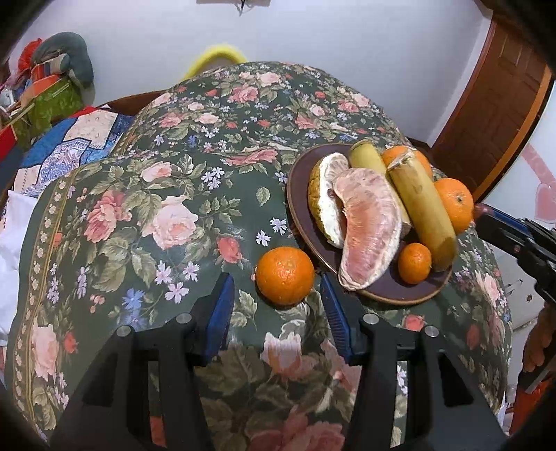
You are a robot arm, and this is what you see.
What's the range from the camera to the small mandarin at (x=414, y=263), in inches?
5.5 in

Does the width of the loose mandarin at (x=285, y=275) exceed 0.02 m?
yes

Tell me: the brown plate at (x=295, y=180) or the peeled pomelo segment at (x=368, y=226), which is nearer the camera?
the peeled pomelo segment

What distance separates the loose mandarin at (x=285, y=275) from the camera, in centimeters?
11.9 cm

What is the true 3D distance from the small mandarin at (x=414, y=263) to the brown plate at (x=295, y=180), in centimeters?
12.3 cm

